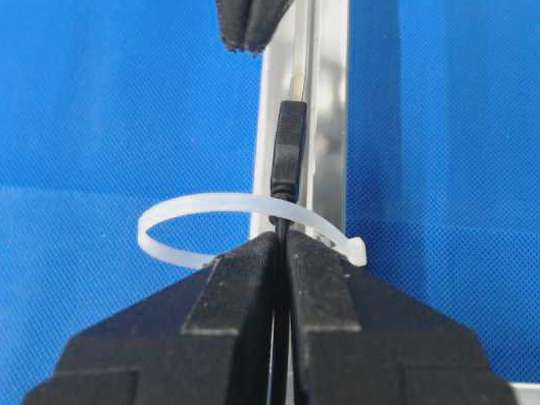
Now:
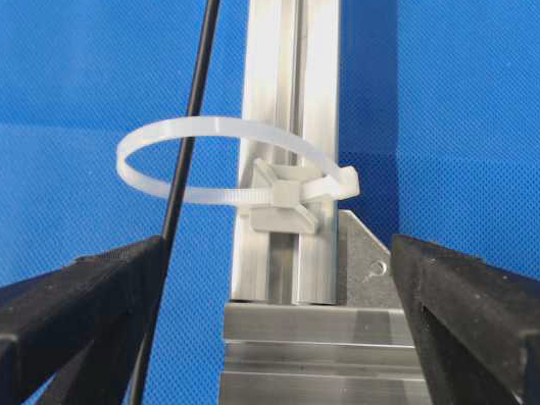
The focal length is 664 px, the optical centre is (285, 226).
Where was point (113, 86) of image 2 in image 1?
[129, 152]
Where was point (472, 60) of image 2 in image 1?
[474, 132]
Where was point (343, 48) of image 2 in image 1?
[350, 119]
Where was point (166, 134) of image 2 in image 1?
[184, 208]
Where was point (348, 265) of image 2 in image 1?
hidden
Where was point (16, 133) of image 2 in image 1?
[34, 197]
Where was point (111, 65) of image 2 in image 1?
[127, 133]
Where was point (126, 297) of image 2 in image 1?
on the gripper
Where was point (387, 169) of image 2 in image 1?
[393, 237]
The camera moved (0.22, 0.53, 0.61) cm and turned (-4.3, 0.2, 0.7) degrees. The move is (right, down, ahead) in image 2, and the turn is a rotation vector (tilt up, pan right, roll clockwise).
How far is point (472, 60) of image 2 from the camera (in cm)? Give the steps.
Match in image 1: (474, 132)
Lens distortion: small
Corrected for the turn = (474, 132) rotated by (4.3, -0.2, -0.7) degrees = (473, 78)
Disparity in y = 78 - 60 = 18 px
Pixels from centre = 78 - 226 = -148 px
Depth = (focal length * move down - pixels from centre * move ahead) / disparity = (664 * 0.53 - (-148) * 0.61) / 18 = (351.92 - (-90.28)) / 18 = 442.2 / 18 = 24.6 cm
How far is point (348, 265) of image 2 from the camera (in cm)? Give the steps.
Match in image 1: hidden, so can't triangulate
Depth ≈ 18.7 cm
